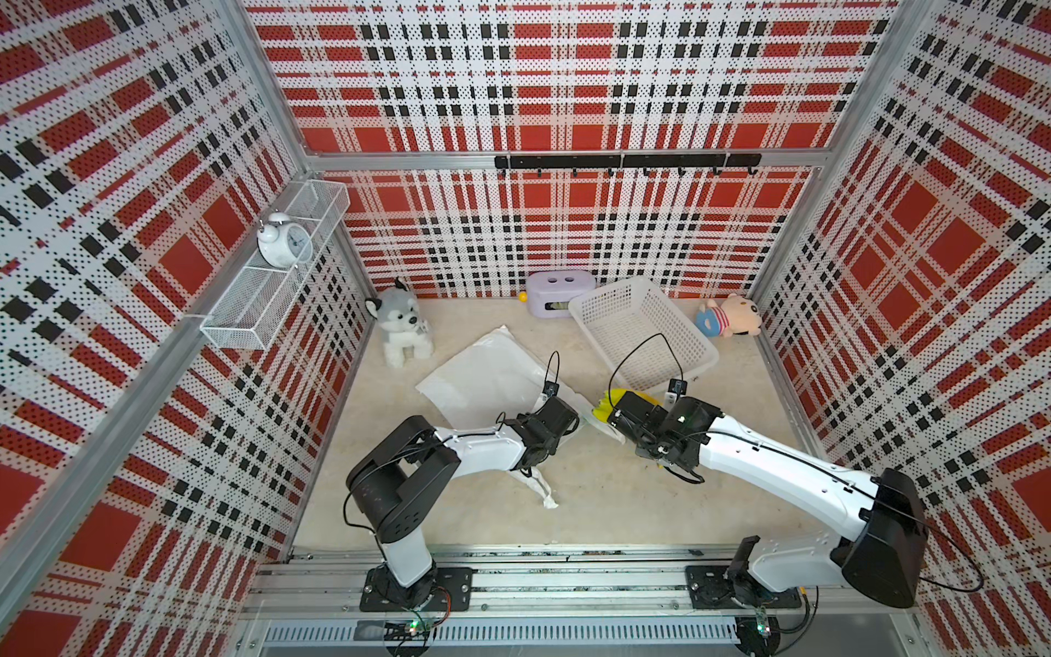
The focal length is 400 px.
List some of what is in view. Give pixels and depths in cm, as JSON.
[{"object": "pink pig plush toy", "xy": [734, 315], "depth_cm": 110.5}]
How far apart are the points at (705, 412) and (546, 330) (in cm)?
65.5
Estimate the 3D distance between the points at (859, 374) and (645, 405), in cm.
57.7
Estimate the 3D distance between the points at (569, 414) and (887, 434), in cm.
64.0
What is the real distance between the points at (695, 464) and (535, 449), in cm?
26.1
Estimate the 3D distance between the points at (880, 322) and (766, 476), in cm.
56.2
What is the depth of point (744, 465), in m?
0.490
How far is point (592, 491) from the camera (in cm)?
87.4
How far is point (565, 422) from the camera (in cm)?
74.4
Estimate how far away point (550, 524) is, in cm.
83.1
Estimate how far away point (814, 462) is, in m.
0.463
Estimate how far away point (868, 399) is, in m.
0.836
